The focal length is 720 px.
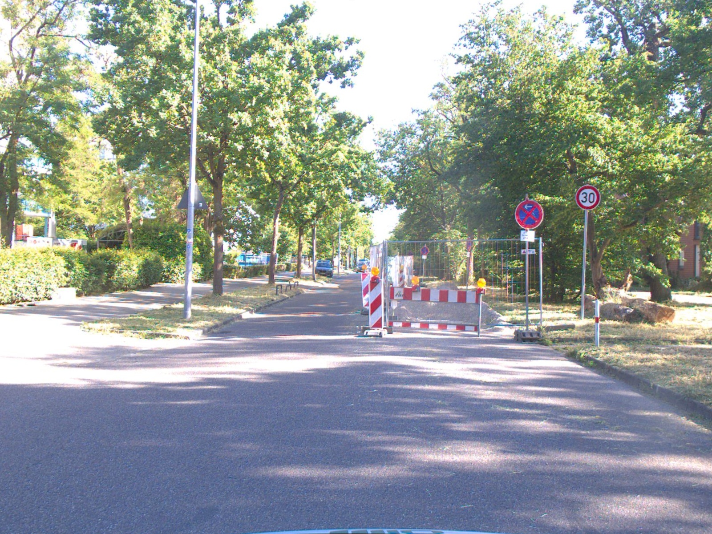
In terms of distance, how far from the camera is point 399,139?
53.4 m

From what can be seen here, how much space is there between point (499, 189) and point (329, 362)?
680 inches

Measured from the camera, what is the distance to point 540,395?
28.5 feet

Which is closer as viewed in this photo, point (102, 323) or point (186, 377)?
point (186, 377)

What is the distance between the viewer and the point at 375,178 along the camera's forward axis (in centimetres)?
5013

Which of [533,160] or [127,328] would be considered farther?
[533,160]

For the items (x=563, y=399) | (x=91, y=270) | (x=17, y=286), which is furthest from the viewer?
(x=91, y=270)

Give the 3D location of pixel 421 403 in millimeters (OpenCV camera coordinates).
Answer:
(721, 1438, 7928)

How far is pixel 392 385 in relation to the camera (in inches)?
358

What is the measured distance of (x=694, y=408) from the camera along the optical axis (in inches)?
320

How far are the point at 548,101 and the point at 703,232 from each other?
26.1 meters

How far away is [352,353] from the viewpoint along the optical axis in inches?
488

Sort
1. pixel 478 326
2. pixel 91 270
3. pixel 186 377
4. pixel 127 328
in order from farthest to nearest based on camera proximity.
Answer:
pixel 91 270 → pixel 478 326 → pixel 127 328 → pixel 186 377

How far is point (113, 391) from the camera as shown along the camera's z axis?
341 inches

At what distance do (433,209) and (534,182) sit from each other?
34.2 metres

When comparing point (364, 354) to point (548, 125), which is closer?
point (364, 354)

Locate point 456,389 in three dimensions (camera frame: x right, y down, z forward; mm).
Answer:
(1249, 1448, 8929)

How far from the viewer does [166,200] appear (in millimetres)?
39587

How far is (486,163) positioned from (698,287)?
26.8 meters

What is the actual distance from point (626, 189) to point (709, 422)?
19099 millimetres

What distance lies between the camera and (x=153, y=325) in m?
16.6

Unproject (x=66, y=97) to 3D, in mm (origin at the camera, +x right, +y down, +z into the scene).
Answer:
(-11306, -6301, 27873)

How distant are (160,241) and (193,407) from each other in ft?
106
